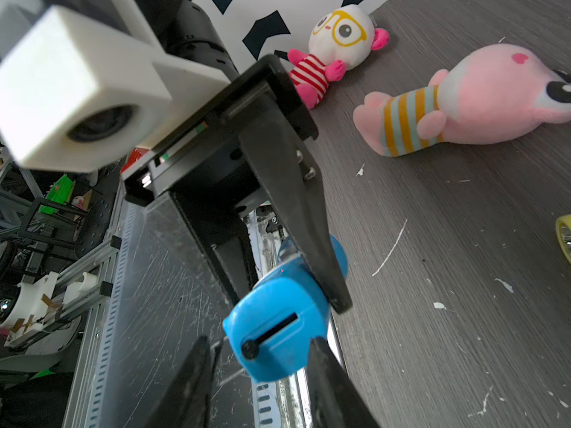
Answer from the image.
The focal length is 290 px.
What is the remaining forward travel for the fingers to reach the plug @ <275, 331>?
The plug @ <275, 331>: 0.8 cm.
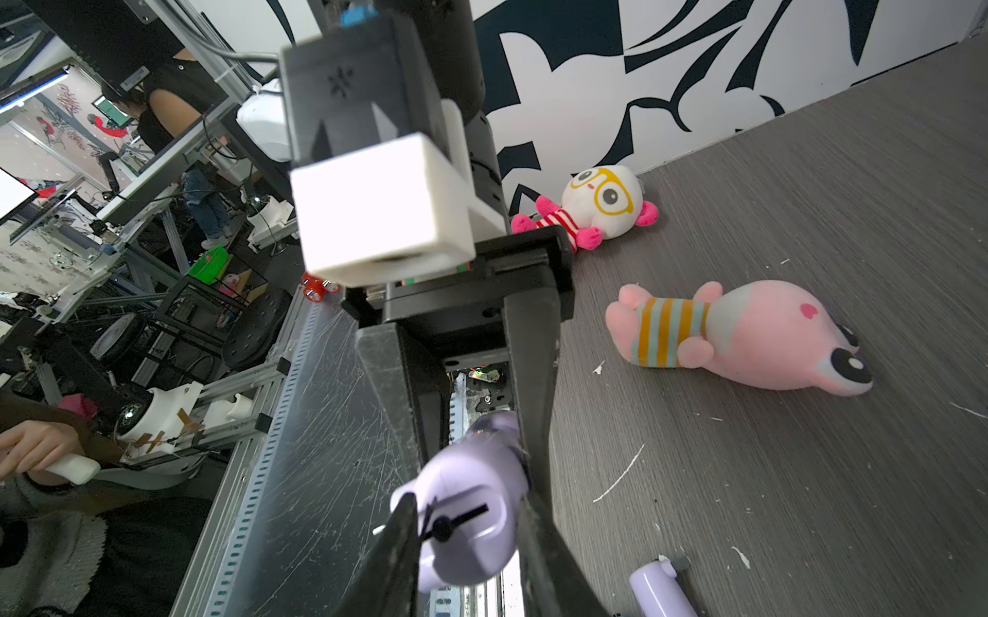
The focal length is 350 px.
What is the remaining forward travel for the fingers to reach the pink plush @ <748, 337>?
The pink plush @ <748, 337>: 20.4 cm.
